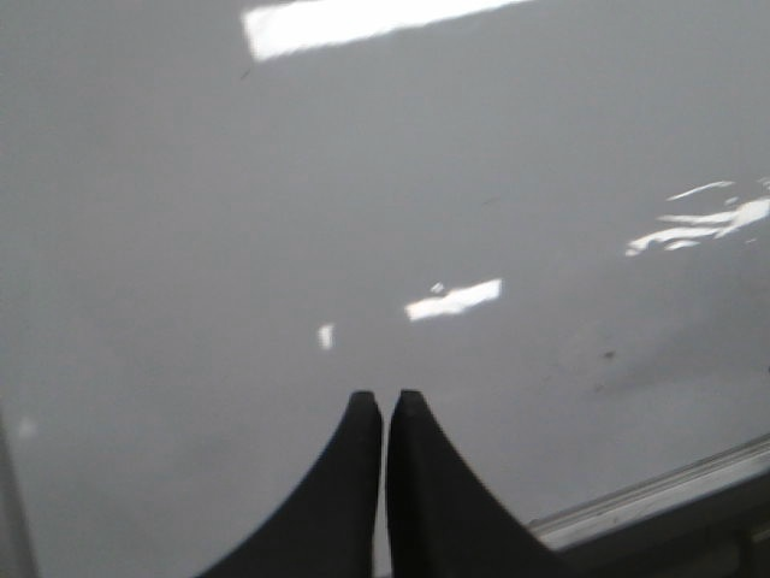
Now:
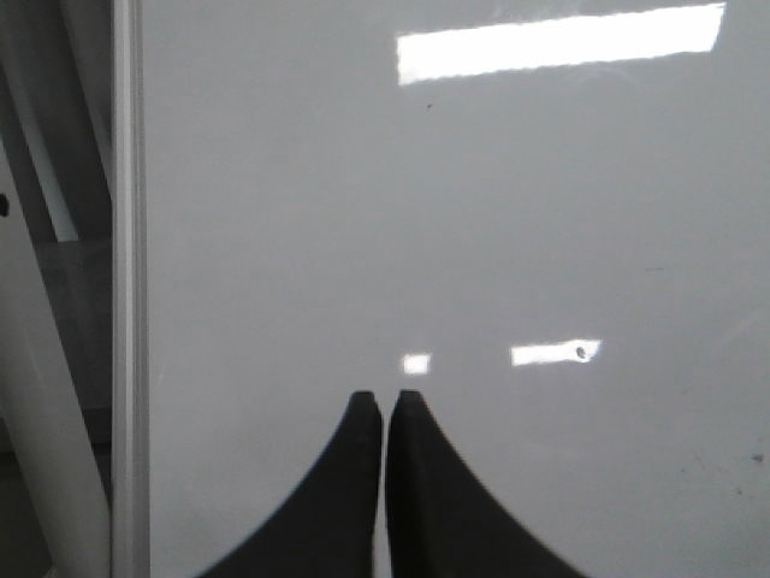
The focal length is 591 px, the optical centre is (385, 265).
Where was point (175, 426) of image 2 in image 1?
[32, 440]
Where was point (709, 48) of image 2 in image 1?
out of view
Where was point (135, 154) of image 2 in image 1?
out of view
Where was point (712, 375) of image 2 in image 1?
[561, 285]
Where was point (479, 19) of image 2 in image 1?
out of view
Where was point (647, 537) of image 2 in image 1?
[523, 445]
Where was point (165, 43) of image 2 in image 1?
out of view
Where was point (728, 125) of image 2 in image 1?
[546, 49]
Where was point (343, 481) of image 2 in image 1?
on the gripper
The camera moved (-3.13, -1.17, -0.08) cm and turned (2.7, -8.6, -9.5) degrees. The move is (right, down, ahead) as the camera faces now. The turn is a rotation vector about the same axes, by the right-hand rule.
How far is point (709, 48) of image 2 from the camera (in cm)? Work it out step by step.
Match in image 1: out of view, so can't triangulate
Depth by eye ≈ 37.6 cm
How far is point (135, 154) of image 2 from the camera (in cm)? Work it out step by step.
Match in image 1: out of view, so can't triangulate
Depth by eye ≈ 36.8 cm
